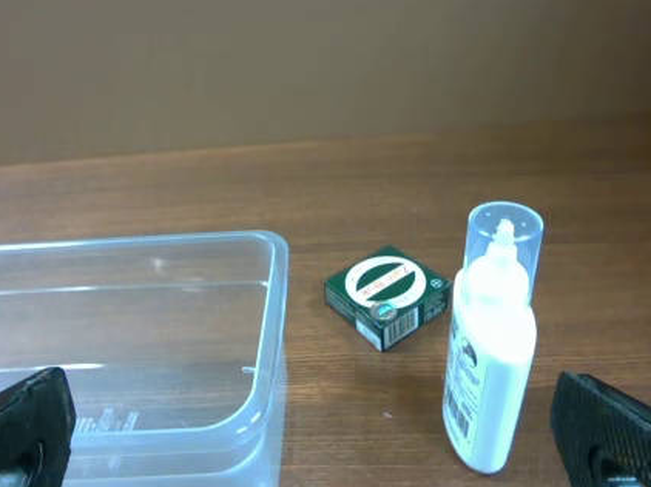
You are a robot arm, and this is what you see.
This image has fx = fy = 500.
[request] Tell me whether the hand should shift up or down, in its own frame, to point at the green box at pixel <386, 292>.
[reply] Down
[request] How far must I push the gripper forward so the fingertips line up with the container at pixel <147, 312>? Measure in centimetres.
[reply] ~24.3 cm
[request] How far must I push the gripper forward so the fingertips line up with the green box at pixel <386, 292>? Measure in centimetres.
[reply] ~21.6 cm
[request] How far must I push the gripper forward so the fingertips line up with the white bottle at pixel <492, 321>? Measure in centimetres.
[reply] ~10.3 cm
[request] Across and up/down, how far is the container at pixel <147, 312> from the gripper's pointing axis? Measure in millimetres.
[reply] 138 mm left / 157 mm down
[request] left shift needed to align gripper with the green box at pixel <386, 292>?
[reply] No
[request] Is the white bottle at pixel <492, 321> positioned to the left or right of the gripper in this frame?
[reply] Right
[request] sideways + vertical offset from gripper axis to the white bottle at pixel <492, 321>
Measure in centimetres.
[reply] 7.1 cm right / 6.0 cm down
